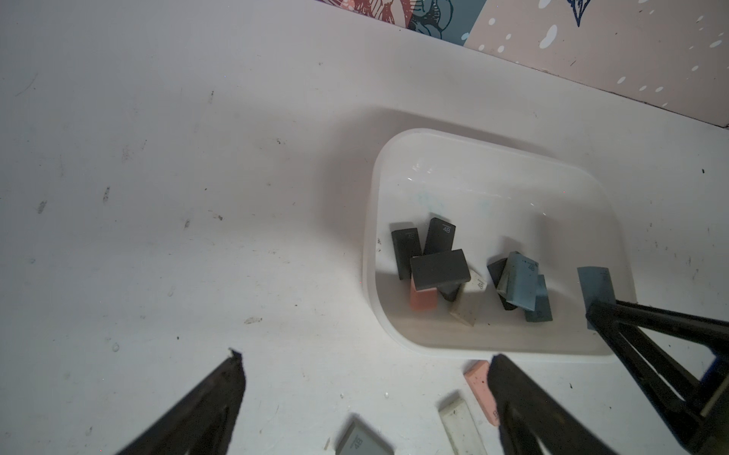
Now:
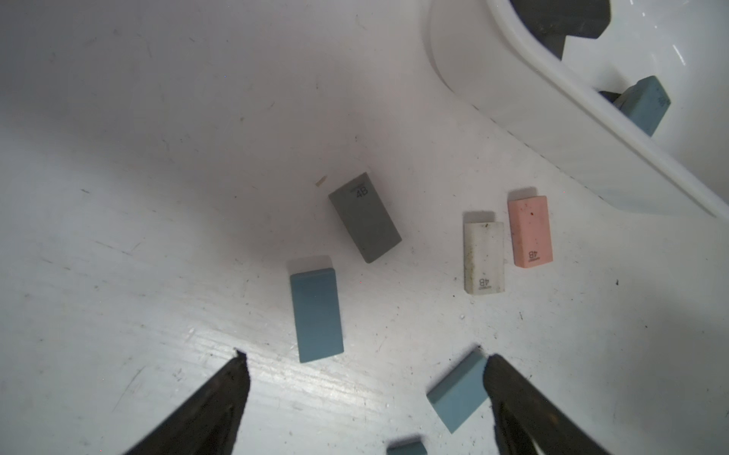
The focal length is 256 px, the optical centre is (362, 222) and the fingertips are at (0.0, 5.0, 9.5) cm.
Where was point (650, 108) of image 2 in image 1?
[525, 277]
